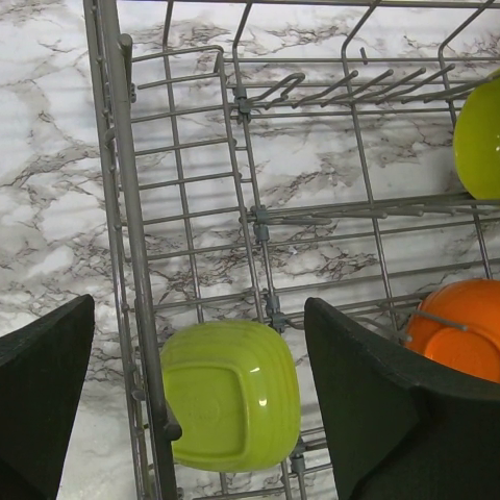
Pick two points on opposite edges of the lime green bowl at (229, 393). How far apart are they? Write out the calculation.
Actual span: about 9.3 cm
Edges: (223, 321), (241, 472)
Apparent span = sqrt((241 - 223)^2 + (472 - 321)^2) = 152 px
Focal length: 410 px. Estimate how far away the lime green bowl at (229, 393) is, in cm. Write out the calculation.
Depth = focal length * actual span / apparent span = 410 * 9.3 / 152 = 25.1 cm
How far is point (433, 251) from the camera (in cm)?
41.7
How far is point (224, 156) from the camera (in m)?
0.393
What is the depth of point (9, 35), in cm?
37.3
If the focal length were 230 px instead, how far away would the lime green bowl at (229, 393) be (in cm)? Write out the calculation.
Depth = focal length * actual span / apparent span = 230 * 9.3 / 152 = 14.1 cm
